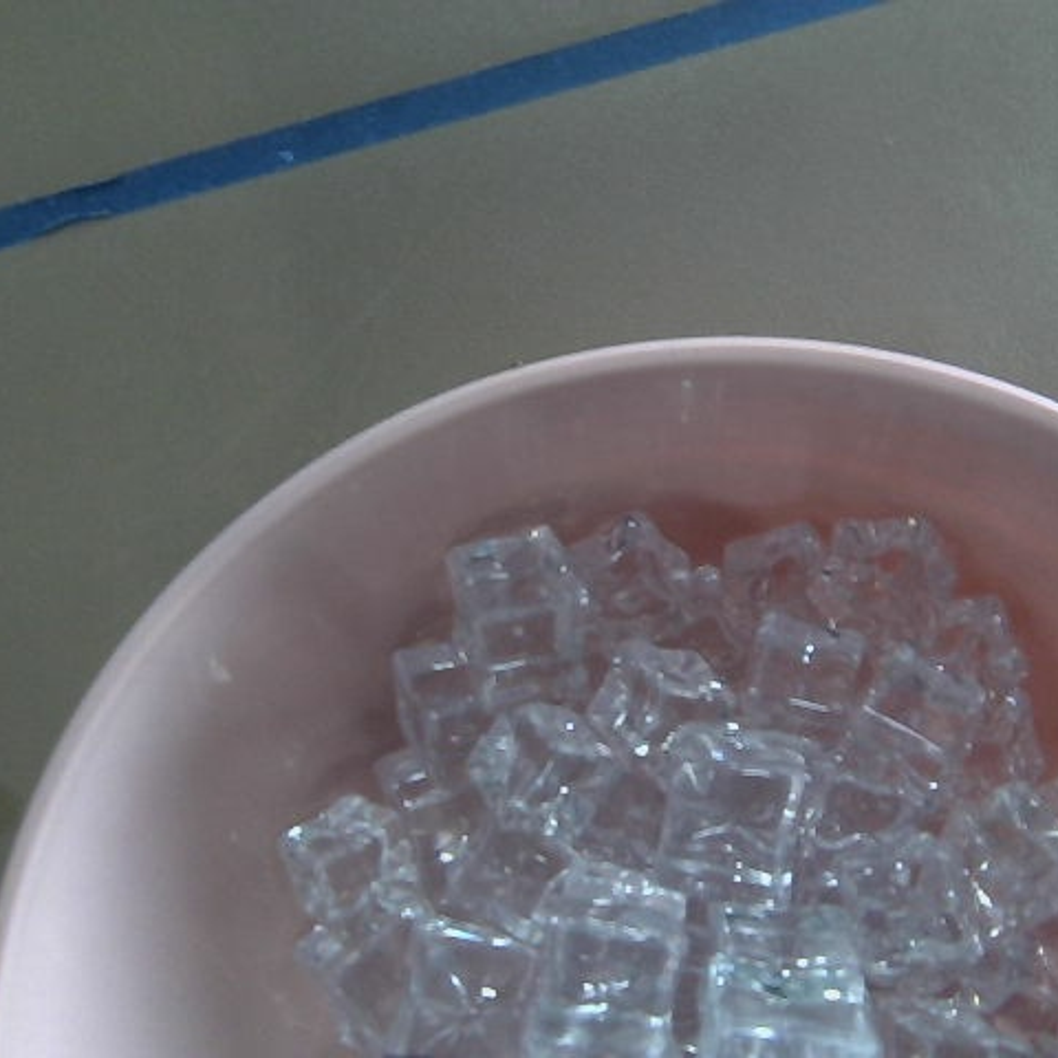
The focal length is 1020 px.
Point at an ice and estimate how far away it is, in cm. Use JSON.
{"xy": [609, 920], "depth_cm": 17.6}
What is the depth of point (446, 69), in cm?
24.2
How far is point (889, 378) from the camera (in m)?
0.13
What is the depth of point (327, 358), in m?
0.24
